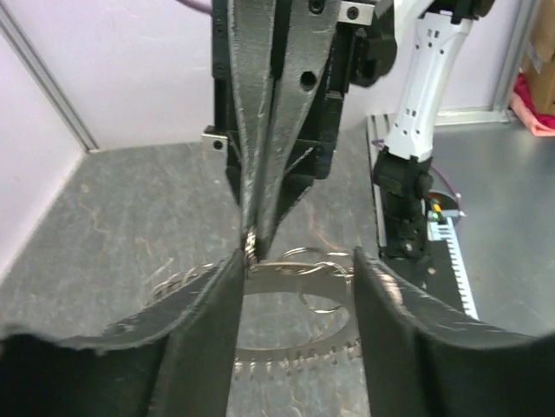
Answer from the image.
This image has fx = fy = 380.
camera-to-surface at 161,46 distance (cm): 80.7
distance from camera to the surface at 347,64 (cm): 20.5
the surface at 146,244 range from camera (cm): 73.4
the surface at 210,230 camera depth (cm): 72.9
